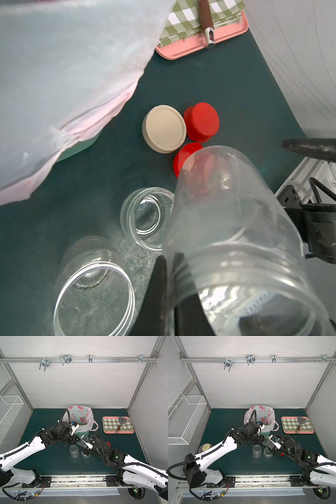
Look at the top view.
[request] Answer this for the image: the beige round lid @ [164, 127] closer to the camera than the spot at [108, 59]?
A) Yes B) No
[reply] B
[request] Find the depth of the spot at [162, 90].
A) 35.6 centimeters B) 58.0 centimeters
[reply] A
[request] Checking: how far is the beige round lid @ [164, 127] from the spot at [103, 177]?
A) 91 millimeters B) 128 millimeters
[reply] B
